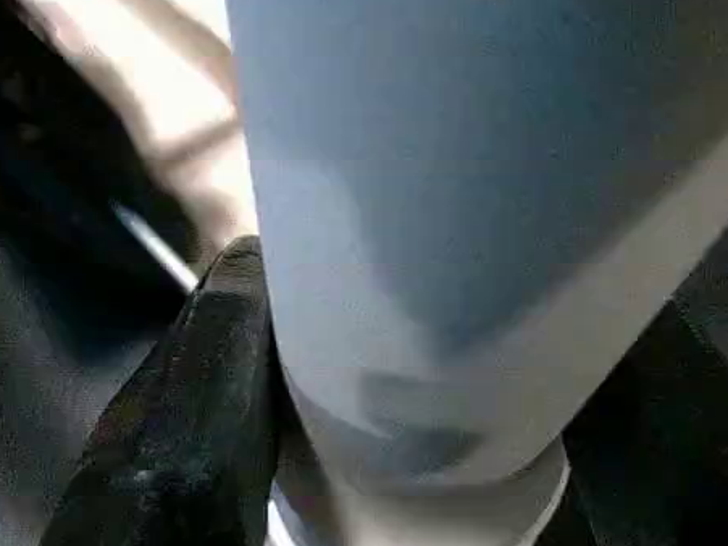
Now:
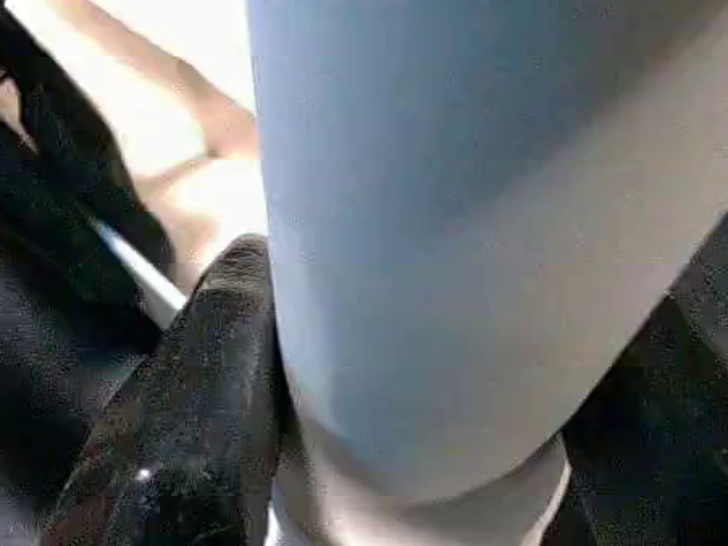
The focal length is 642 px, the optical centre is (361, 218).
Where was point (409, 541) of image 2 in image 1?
moved
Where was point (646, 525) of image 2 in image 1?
on the gripper
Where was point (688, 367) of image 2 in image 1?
on the gripper
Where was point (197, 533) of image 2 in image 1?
on the gripper
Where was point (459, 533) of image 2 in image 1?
moved
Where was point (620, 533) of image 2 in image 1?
on the gripper
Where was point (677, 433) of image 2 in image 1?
on the gripper
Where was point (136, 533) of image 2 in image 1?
on the gripper
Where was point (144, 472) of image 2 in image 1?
on the gripper
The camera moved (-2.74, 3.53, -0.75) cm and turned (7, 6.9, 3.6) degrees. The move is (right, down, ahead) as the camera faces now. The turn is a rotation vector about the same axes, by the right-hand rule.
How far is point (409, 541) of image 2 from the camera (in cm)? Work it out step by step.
In image 1: it moved, so can't triangulate
Estimated depth ~ 9.0 cm
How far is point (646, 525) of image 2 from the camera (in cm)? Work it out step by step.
In image 1: it moves with the camera, so can't triangulate
Estimated depth ~ 7.3 cm
